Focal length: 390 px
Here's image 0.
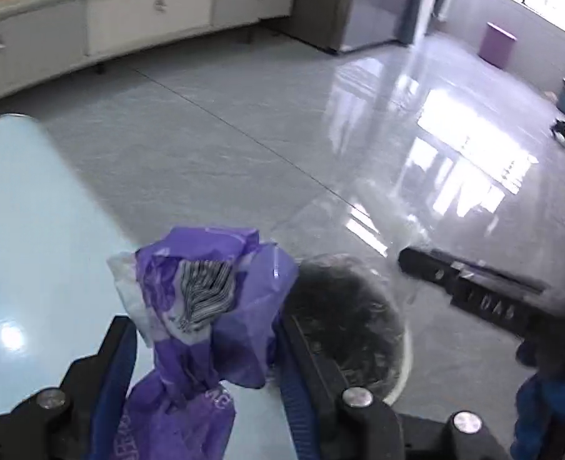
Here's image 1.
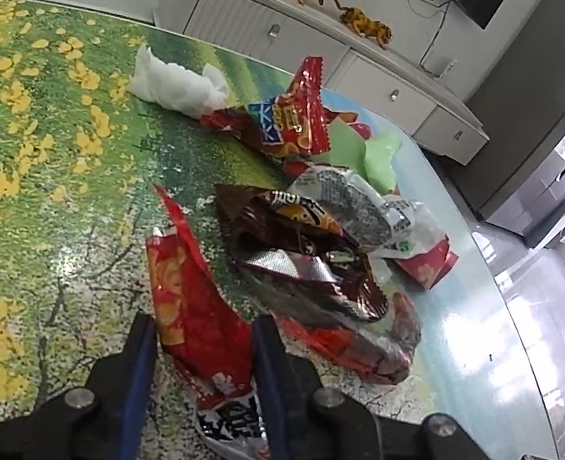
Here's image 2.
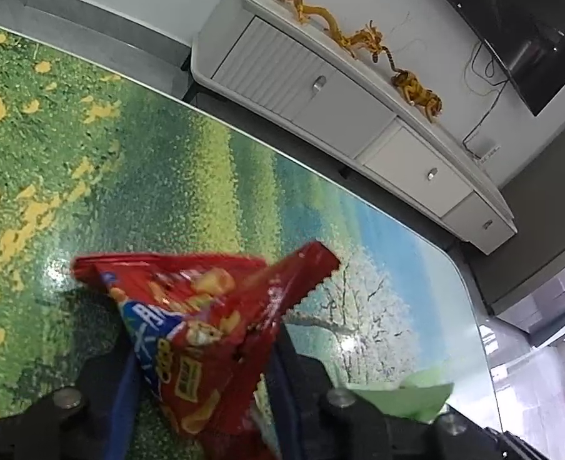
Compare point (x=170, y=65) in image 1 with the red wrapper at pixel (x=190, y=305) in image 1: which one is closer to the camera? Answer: The red wrapper at pixel (x=190, y=305) in image 1
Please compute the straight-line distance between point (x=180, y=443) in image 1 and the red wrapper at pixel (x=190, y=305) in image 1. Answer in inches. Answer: About 2.2 inches
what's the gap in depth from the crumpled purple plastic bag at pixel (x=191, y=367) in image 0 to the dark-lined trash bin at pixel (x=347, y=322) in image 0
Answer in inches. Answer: About 17.8 inches
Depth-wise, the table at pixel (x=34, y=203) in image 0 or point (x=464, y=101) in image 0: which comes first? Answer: The table at pixel (x=34, y=203) in image 0
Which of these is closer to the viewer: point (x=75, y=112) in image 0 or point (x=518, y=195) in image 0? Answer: Point (x=75, y=112) in image 0
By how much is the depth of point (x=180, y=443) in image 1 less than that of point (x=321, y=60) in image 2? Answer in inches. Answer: 35.8 inches
